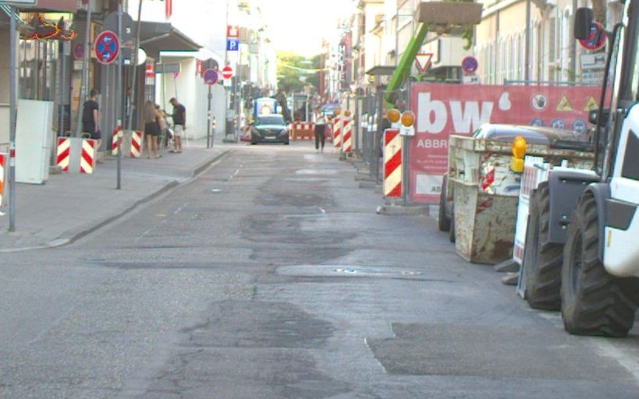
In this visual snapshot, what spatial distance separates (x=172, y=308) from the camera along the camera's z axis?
61.1ft

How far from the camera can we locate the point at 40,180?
38330 millimetres

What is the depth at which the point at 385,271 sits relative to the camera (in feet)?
72.6

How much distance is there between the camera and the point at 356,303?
19209 millimetres

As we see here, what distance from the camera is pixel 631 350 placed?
53.4ft

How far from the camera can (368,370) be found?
14862mm

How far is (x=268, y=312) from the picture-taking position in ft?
60.8

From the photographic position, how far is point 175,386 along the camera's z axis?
1363 centimetres

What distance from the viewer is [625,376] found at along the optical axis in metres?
15.0
